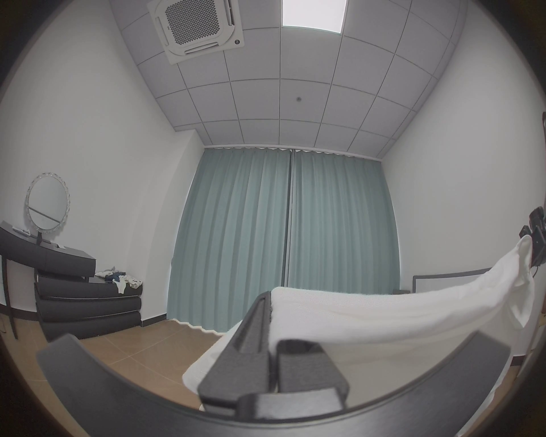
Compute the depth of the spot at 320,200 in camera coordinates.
The z-distance from the camera to the spot at 320,200 is 206 cm.
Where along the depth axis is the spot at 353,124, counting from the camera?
The camera sees the spot at 353,124 at a depth of 174 cm.
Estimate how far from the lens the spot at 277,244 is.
The distance from the camera to the spot at 277,244 is 188 cm.
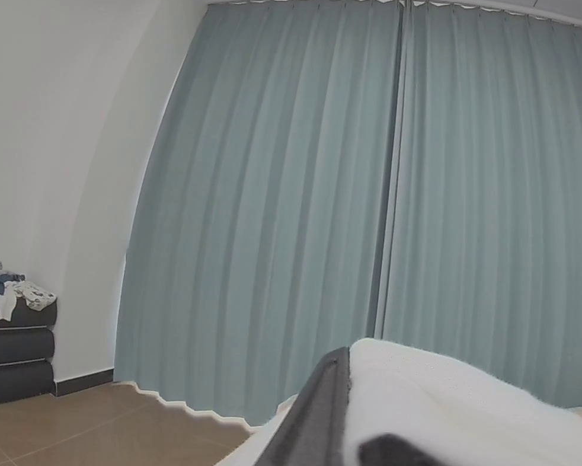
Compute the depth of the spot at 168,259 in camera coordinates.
The z-distance from the camera to the spot at 168,259 is 189 cm.
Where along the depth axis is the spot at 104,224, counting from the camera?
The camera sees the spot at 104,224 at a depth of 175 cm.
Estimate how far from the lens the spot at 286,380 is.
The distance from the camera to the spot at 286,380 is 162 cm.
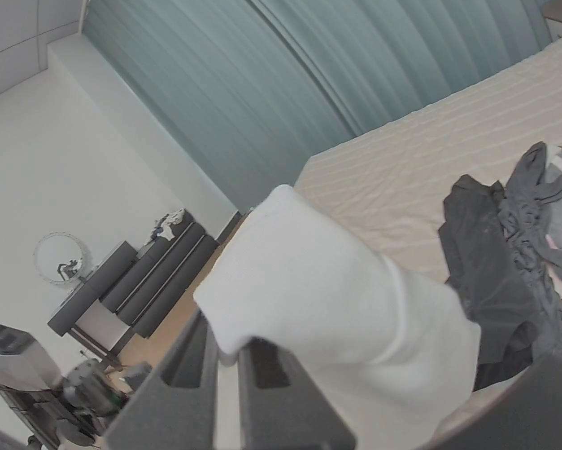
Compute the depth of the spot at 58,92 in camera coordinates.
The z-distance from the camera to the spot at 58,92 is 149 cm.
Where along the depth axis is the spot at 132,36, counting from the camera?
The camera sees the spot at 132,36 at a depth of 133 cm.
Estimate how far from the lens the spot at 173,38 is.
The distance from the camera to the spot at 173,38 is 129 cm.
